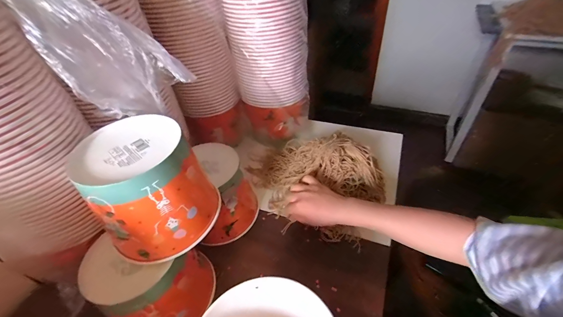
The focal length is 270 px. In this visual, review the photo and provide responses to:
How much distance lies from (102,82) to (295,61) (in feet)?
1.193

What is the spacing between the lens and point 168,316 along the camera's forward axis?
0.360m

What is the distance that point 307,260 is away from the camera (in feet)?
1.570

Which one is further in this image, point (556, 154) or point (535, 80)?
point (535, 80)

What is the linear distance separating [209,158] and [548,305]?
0.494 metres

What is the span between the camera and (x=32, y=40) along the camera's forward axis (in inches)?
10.88

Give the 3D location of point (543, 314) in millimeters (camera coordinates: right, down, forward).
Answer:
(280, 167, 286)

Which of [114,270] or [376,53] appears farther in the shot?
[376,53]

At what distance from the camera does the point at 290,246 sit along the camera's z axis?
503 millimetres

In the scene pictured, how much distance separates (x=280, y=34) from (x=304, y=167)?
0.902 ft

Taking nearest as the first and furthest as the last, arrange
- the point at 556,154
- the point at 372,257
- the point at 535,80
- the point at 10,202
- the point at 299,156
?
the point at 10,202 → the point at 372,257 → the point at 299,156 → the point at 556,154 → the point at 535,80

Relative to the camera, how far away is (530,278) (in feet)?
0.921

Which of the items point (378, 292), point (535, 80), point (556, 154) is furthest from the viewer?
point (535, 80)

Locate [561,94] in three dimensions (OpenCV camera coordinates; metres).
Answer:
(1.756, -0.401, 1.677)

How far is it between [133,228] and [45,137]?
0.483 feet

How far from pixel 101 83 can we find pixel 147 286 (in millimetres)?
254

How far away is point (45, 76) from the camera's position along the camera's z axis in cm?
31.3

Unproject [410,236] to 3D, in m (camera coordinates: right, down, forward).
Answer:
(0.201, 0.121, 0.415)

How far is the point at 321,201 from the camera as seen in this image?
1.517ft

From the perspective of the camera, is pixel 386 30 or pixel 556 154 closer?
pixel 556 154

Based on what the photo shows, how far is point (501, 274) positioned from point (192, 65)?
0.594 metres

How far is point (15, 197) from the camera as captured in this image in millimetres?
319

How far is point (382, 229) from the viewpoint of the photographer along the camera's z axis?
1.399 feet
